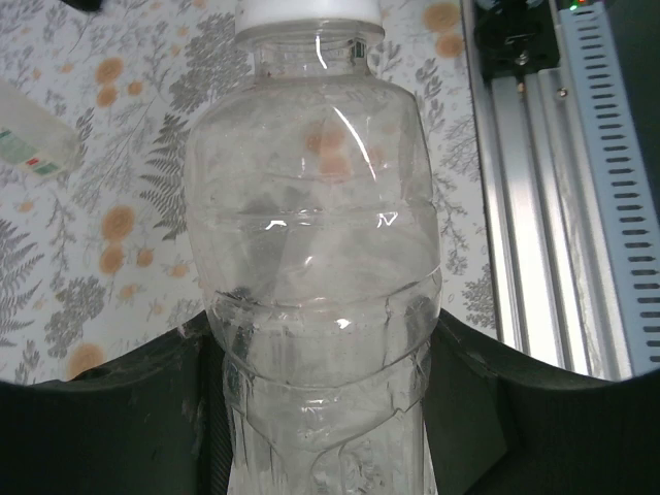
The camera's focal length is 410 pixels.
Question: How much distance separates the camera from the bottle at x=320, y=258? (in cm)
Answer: Roughly 7.5 cm.

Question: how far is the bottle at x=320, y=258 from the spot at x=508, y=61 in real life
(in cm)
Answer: Roughly 39.9 cm.

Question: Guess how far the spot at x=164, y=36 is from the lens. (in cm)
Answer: Roughly 50.3 cm.

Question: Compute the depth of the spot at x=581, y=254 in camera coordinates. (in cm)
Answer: Roughly 32.9 cm.

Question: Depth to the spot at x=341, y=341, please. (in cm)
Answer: Roughly 7.7 cm.

